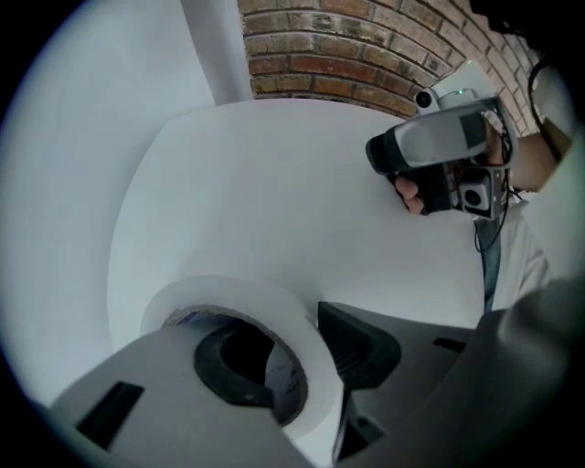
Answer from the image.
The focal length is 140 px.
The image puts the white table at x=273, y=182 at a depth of 0.15 m.
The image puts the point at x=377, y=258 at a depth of 0.13 m.
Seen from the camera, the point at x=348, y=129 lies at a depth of 0.18 m.
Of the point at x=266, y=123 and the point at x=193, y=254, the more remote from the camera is the point at x=266, y=123.
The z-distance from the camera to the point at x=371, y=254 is 0.13 m.
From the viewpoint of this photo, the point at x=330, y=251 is 0.13 m away.
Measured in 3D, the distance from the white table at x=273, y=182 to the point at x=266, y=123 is 0.12 m.
